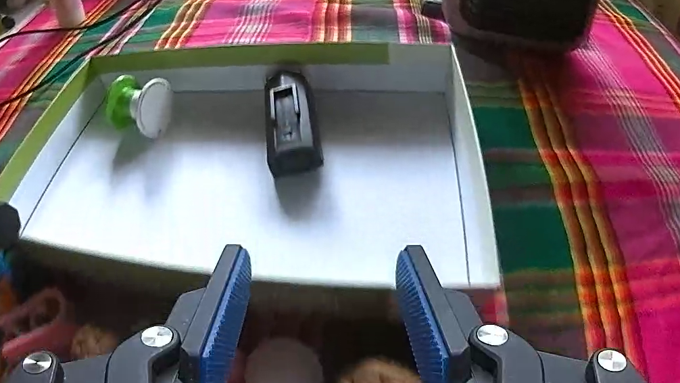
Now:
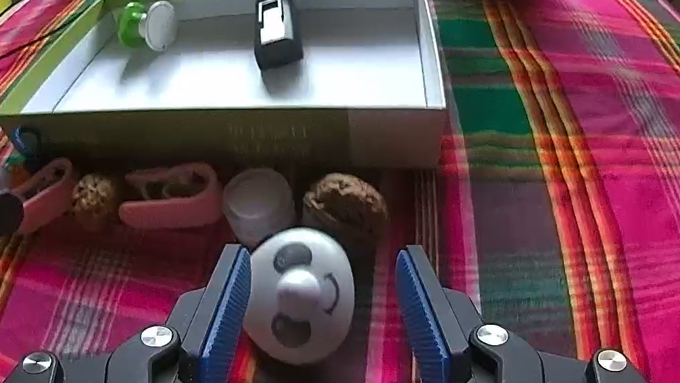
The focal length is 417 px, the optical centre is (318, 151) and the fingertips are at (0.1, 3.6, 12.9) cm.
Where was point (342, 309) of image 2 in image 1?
out of view
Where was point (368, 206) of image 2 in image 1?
out of view
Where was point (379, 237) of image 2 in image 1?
out of view
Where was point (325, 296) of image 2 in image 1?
out of view
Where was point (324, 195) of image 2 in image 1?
out of view
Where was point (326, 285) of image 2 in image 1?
out of view
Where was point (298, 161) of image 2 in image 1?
[324, 316]
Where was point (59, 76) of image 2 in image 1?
[45, 159]
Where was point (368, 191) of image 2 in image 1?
[410, 382]
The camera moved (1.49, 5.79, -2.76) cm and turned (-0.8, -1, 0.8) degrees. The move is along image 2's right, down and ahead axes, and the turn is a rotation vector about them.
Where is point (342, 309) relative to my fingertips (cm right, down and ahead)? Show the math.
In image 1: out of view, so can't triangulate
Depth ≈ 12.2 cm
Right of the camera ≈ 0.7 cm
Down from the camera ≈ 4.9 cm
Offset = (right, down, depth) - fingertips = (0.7, 4.9, 12.2) - (0.1, 3.6, 12.9) = (0.6, 1.3, -0.7) cm
Between the fingers? yes
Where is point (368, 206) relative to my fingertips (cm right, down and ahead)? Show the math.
In image 1: out of view, so can't triangulate
Depth ≈ 14.0 cm
Right of the camera = (x - centre x) * depth / focal length = (368 - 318) * 14.0 / 417 = 1.7 cm
Down from the camera = (y - centre y) * depth / focal length = (206 - 151) * 14.0 / 417 = 1.8 cm
Offset = (right, down, depth) - fingertips = (1.7, 1.8, 14.0) - (0.1, 3.6, 12.9) = (1.6, -1.8, 1.1) cm
Between the fingers? maybe
